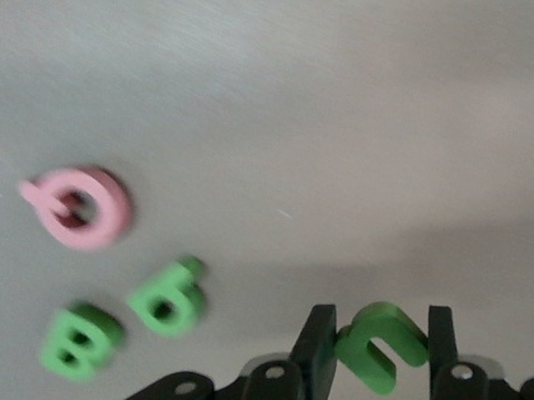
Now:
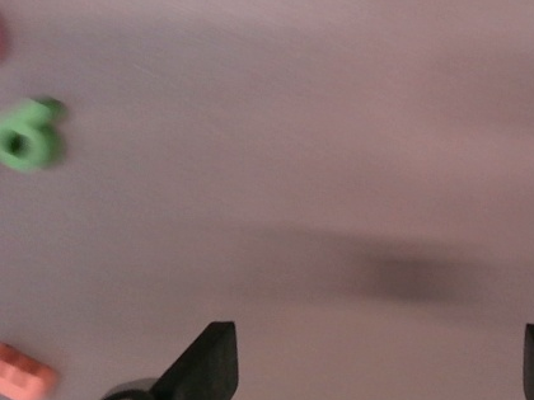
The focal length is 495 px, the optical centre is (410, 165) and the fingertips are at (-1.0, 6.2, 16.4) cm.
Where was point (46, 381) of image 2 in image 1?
out of view
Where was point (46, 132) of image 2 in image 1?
[192, 291]
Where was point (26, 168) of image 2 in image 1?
[175, 331]
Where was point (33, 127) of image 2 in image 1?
[180, 290]
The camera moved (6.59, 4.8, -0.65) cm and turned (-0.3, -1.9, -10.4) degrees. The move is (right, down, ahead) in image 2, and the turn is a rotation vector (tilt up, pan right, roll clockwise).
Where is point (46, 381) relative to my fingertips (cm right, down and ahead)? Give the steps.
Same point in image 1: out of view, so can't triangulate
Depth: about 24.2 cm
Right of the camera: about -18.0 cm
Down from the camera: about 10.7 cm
From the fingertips = (right, down, depth) - fingertips = (-18.0, 10.7, 24.2) - (-1.0, 6.2, 16.4) = (-17.0, 4.5, 7.8) cm
Between the fingers? no
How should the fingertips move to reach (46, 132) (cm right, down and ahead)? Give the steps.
Same point in image 1: (192, 291)
Lens distortion: small
Corrected for the turn = (192, 291) rotated by (0.3, 1.9, 10.4) degrees = (193, 247)
Shift in x = 193 - 46 = 147 px
Pixels from centre = 193 - 410 = -217 px
Depth = (focal length * move right - pixels from centre * move ahead) / shift = (495 * 6.59 - (-217) * (-0.65)) / 147 = (3262.05 - 141.05) / 147 = 3121 / 147 = 21.2 cm
Right of the camera: about -15.8 cm
Down from the camera: about -1.4 cm
From the fingertips = (right, down, depth) - fingertips = (-15.8, -1.4, 21.2) - (-1.0, 6.2, 16.4) = (-14.8, -7.6, 4.8) cm
Between the fingers? no
